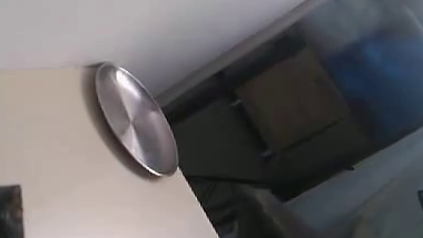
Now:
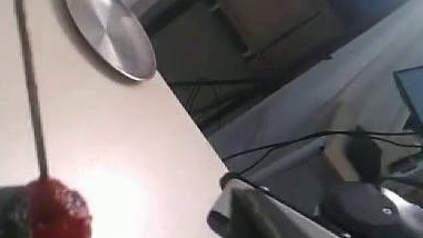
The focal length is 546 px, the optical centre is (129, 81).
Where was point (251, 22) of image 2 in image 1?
[272, 122]
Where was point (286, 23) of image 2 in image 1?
[308, 127]
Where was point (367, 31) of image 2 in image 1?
[392, 145]
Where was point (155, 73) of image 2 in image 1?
[176, 170]
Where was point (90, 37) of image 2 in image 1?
[116, 127]
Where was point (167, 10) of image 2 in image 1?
[189, 103]
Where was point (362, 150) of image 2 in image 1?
out of view
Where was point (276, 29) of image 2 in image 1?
[297, 132]
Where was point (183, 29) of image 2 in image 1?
[203, 122]
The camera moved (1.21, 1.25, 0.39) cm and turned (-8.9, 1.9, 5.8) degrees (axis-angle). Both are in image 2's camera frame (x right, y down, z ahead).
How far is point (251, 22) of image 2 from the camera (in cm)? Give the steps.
In image 1: (272, 122)
Lens distortion: small
Corrected for the turn = (272, 122) rotated by (8.9, -1.9, -5.8) degrees = (252, 23)
Parallax in x = 252 - 251 = 1 px, too small to triangulate
Depth ~ 402.8 cm
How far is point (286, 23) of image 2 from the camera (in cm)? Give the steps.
In image 1: (308, 127)
Lens distortion: small
Corrected for the turn = (308, 127) rotated by (8.9, -1.9, -5.8) degrees = (288, 25)
Parallax in x = 288 - 286 = 2 px, too small to triangulate
Depth ~ 388.0 cm
